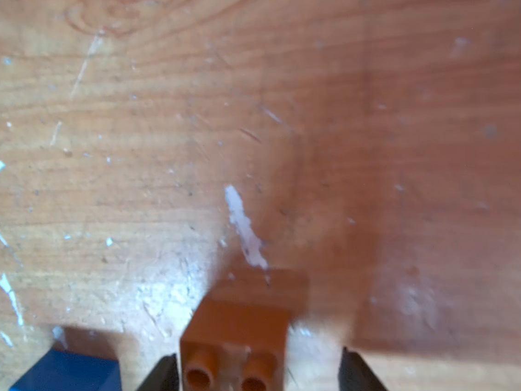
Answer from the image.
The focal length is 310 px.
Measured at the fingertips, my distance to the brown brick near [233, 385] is 10mm.
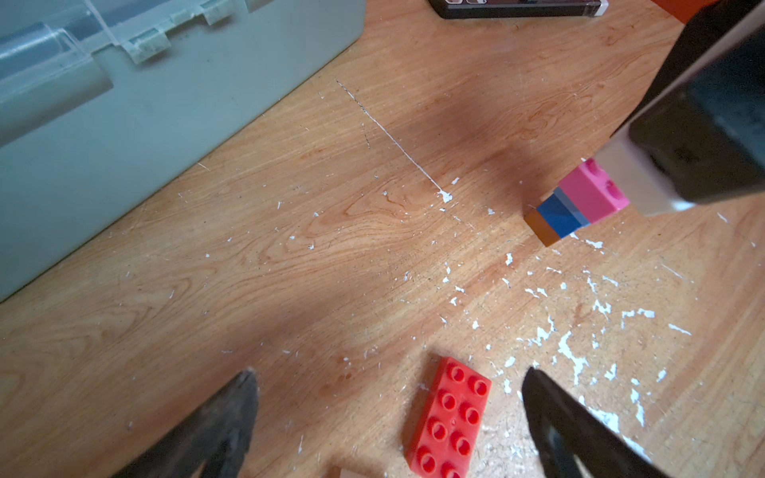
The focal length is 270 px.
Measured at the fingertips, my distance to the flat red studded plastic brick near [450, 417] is 103mm.
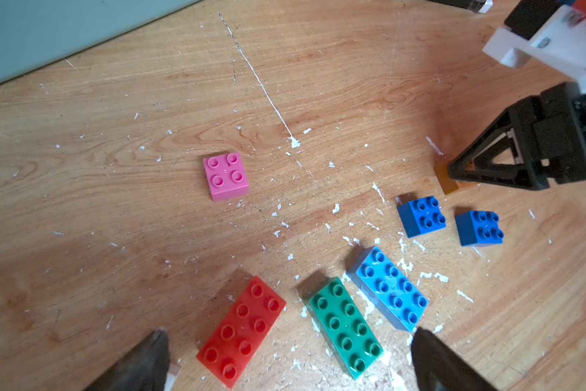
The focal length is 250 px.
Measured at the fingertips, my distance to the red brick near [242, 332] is 94mm.
